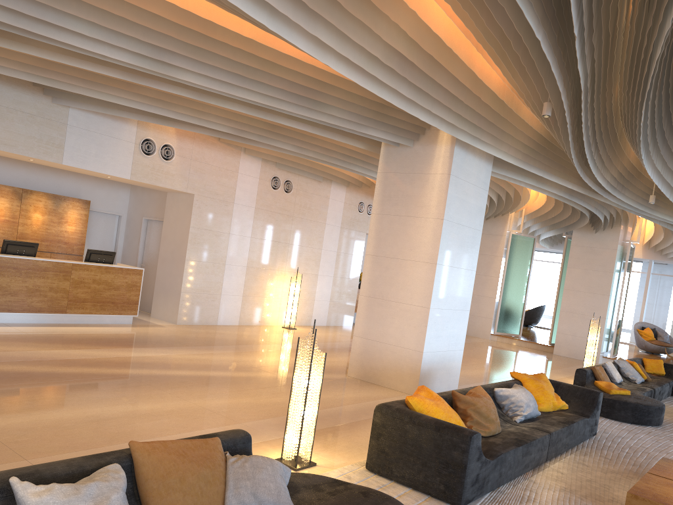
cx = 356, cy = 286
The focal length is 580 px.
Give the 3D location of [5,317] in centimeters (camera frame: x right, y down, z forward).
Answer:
(-546, 49, 907)

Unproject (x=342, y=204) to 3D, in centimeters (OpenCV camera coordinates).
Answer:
(-36, -211, 1509)

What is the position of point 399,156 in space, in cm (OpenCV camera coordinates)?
(63, -190, 857)

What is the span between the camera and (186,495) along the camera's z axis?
288 cm

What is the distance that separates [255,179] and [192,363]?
18.5 ft

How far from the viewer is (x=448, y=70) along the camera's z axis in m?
6.04

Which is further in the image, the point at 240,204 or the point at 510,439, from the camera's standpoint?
the point at 240,204

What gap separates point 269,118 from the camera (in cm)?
806

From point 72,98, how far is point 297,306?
6375 millimetres

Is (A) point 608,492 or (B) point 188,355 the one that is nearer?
(A) point 608,492

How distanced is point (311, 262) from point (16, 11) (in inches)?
366

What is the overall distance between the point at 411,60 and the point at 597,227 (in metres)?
11.3

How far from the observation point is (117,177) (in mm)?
10202

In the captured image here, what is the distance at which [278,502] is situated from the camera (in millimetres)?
3053

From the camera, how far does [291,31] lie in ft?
16.3

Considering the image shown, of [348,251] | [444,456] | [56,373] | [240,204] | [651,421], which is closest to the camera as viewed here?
[444,456]

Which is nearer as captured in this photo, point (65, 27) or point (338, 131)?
point (65, 27)

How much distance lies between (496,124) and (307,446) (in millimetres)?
4906

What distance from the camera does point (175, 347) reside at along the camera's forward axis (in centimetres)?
914

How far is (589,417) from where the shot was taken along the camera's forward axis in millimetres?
6935

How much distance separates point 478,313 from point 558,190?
815cm

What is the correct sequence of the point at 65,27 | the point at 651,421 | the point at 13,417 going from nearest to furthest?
the point at 13,417, the point at 65,27, the point at 651,421

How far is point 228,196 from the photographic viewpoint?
12.1m
